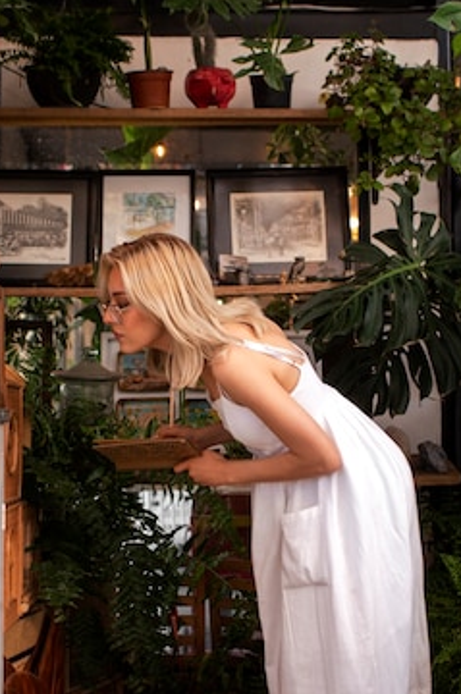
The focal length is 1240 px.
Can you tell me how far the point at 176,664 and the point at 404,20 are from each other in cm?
272

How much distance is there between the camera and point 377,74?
4438 mm

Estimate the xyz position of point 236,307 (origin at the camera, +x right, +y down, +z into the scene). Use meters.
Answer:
(0.01, -0.10, 3.24)

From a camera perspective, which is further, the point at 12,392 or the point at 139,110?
the point at 139,110

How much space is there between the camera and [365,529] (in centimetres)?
308

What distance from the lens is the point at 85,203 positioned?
4687mm

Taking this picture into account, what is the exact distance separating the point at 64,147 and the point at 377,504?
224cm

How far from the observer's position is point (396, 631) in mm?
3121

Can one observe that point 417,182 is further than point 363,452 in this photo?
Yes

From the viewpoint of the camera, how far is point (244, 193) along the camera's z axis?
186 inches

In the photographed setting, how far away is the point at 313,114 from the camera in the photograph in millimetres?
4585

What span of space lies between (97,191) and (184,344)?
1803mm

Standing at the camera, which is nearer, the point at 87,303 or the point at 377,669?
the point at 377,669

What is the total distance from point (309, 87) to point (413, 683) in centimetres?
260

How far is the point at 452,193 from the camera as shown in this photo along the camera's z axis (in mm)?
4997

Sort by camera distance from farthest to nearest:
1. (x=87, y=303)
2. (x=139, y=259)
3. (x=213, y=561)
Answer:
(x=87, y=303), (x=213, y=561), (x=139, y=259)

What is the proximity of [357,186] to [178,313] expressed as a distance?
68.7 inches

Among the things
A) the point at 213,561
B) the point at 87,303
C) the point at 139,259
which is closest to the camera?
the point at 139,259

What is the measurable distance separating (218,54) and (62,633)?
8.15ft

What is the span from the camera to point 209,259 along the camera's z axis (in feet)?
15.4

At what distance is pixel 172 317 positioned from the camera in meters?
3.02

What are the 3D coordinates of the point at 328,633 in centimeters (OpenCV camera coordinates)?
(25, 71, 307)

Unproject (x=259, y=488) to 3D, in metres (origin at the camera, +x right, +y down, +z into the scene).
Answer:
(0.07, 0.37, 3.20)
